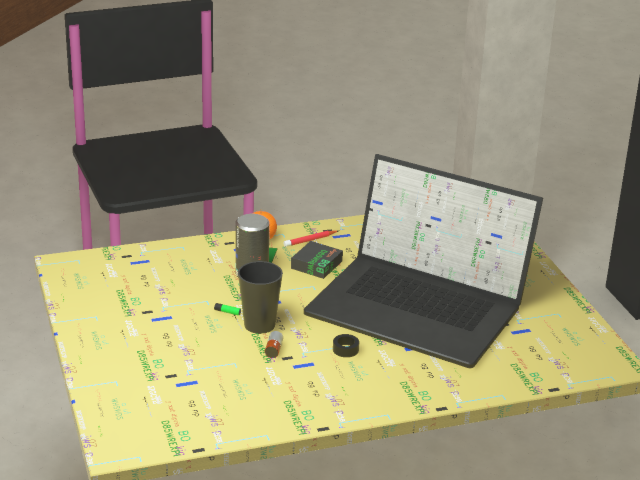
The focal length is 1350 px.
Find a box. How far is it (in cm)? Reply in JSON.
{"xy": [316, 259], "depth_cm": 266.8}
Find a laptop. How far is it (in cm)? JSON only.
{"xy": [434, 262], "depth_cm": 263.9}
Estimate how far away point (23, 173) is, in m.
4.699
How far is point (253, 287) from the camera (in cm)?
242.0
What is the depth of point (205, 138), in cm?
393.4
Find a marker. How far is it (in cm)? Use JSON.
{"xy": [308, 238], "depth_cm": 277.6}
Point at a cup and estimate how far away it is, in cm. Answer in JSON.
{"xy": [260, 295], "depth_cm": 242.9}
